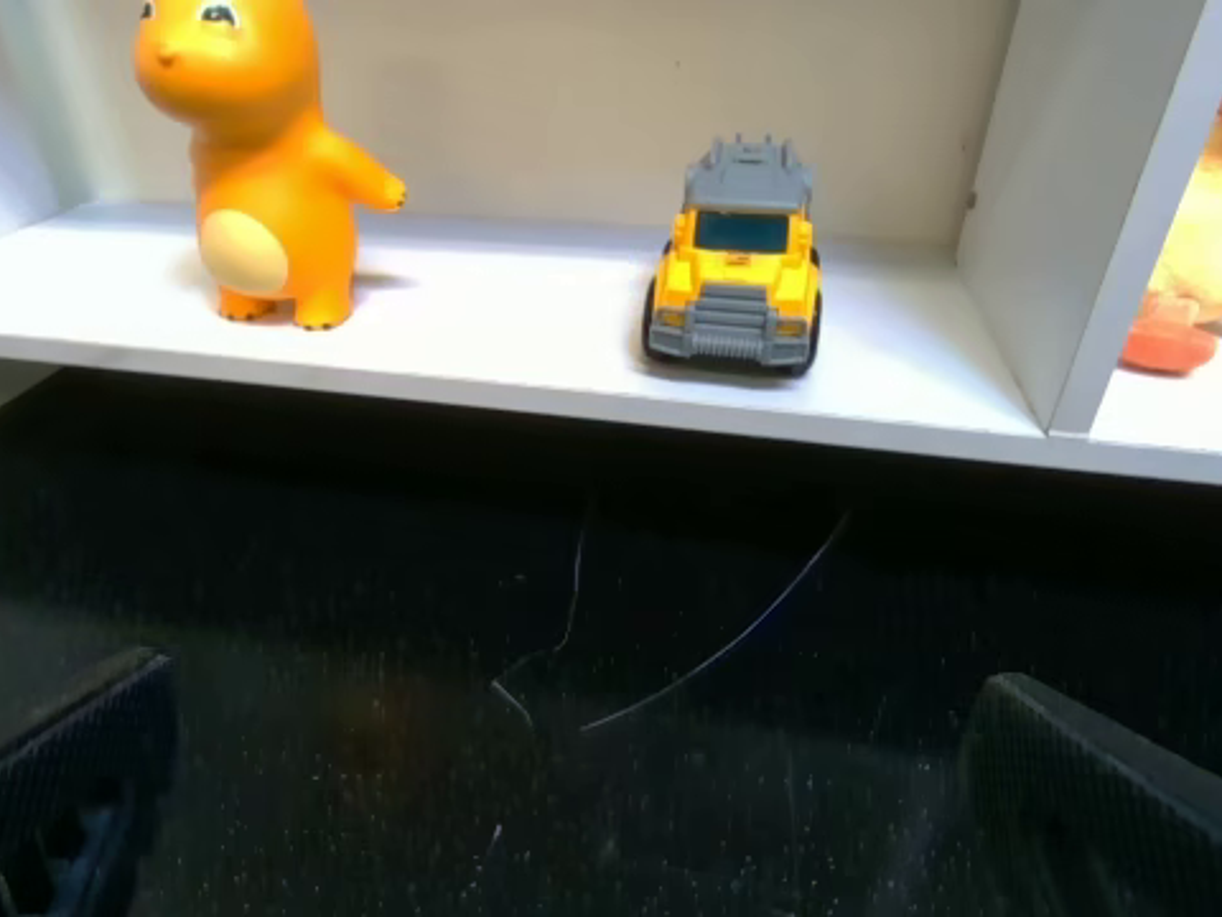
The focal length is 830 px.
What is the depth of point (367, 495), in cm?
40.9
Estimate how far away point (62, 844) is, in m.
0.087
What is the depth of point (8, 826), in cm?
7.7
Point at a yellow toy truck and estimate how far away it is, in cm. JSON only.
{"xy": [737, 301], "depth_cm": 28.0}
